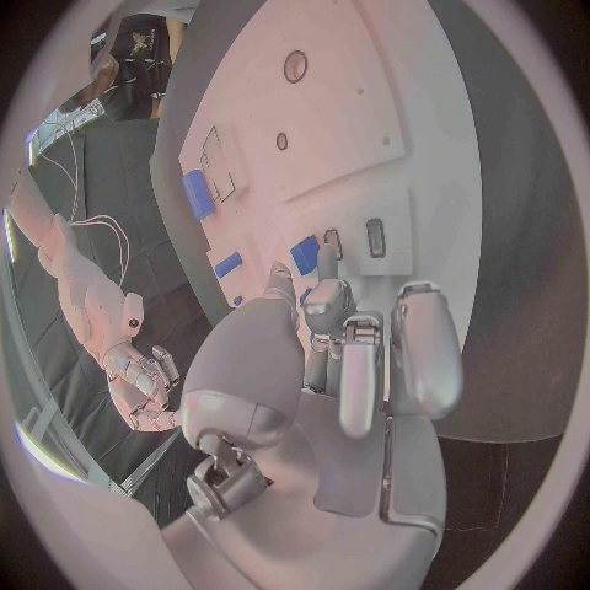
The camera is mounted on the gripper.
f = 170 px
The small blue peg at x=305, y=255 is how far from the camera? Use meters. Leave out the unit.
0.135

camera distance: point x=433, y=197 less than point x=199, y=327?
Yes.

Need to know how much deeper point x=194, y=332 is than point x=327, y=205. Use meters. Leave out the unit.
0.976

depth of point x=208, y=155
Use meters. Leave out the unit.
0.162

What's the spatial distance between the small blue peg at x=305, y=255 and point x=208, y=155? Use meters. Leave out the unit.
0.167

